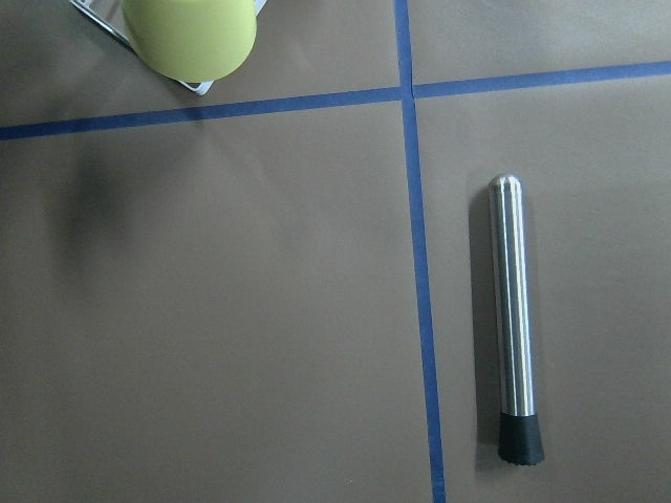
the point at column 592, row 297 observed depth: 0.364 metres.
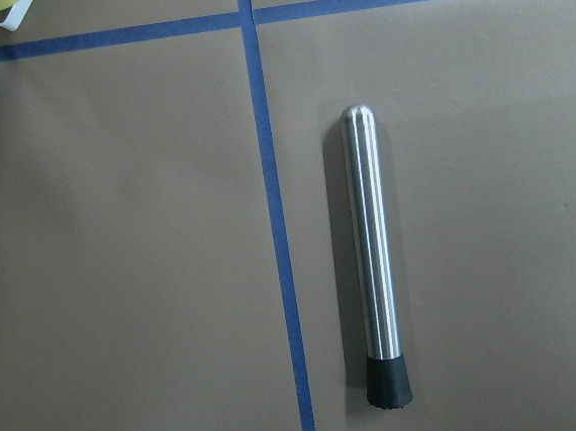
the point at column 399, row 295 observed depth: 0.342 metres.
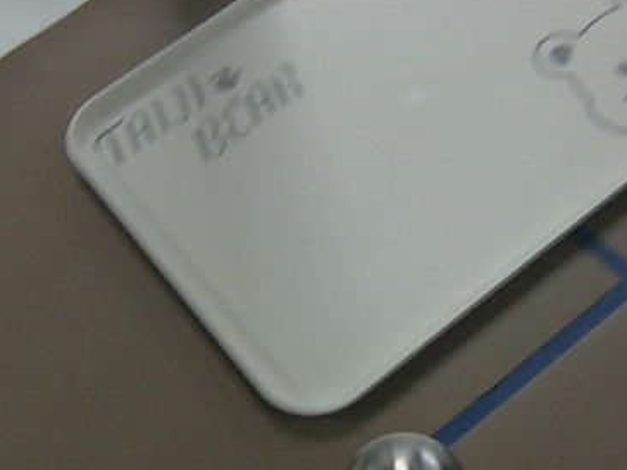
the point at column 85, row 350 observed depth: 0.460 metres.
